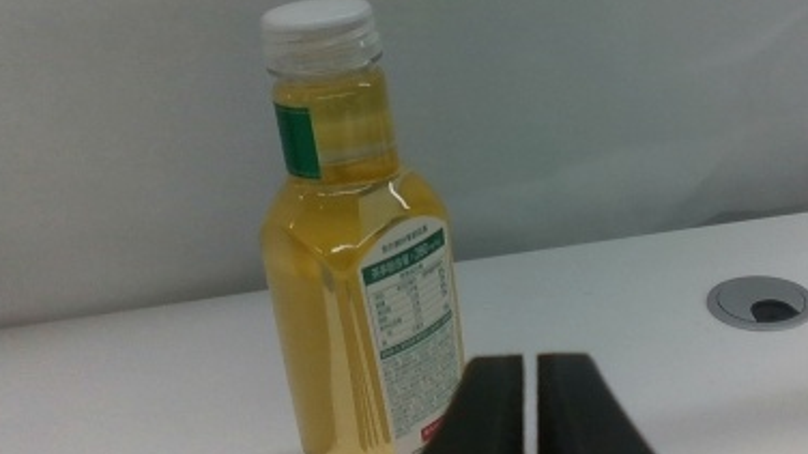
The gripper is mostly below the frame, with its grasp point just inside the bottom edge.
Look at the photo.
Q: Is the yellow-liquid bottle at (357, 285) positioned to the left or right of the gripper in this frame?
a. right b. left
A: b
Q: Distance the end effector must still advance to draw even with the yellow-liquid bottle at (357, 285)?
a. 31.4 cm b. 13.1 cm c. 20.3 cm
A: c
